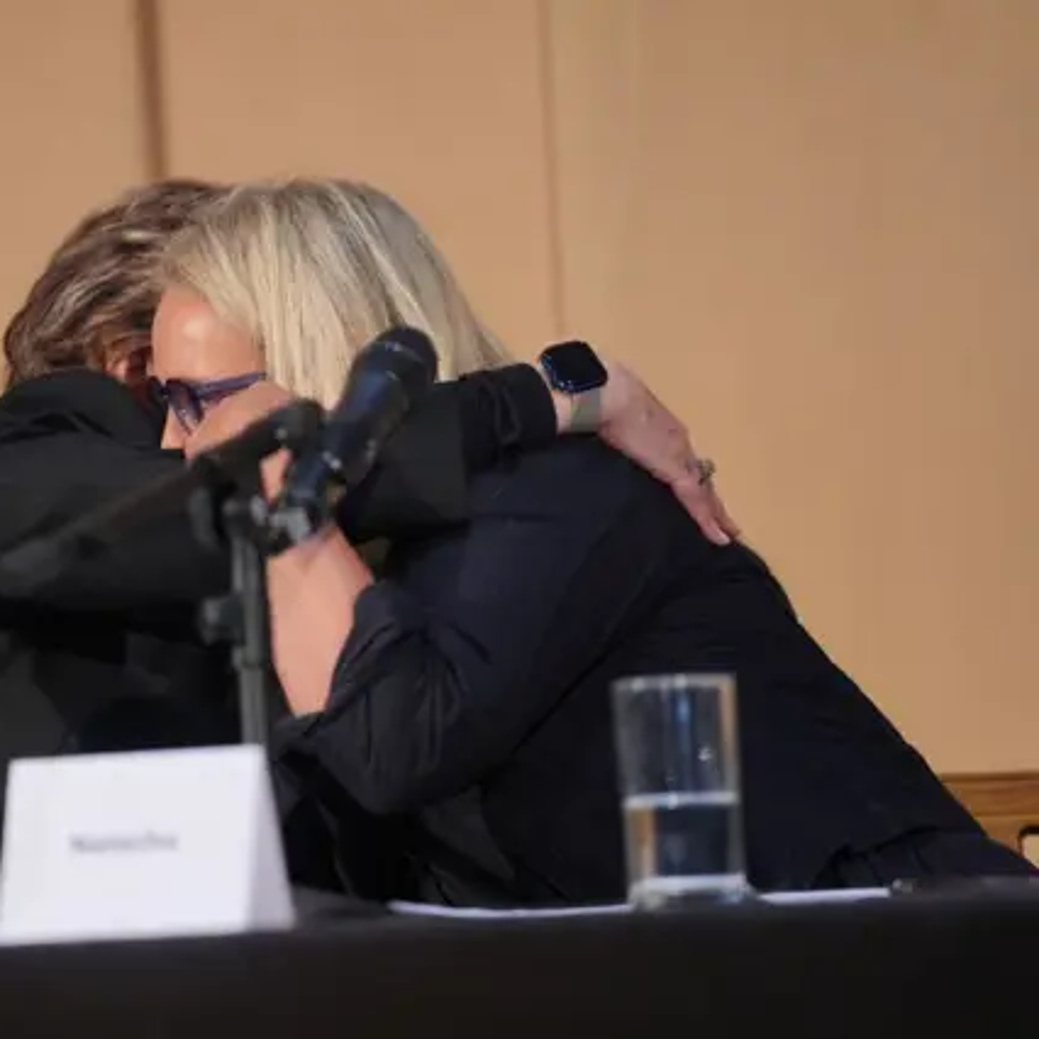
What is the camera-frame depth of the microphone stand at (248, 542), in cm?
651.4
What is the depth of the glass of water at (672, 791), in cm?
648.8
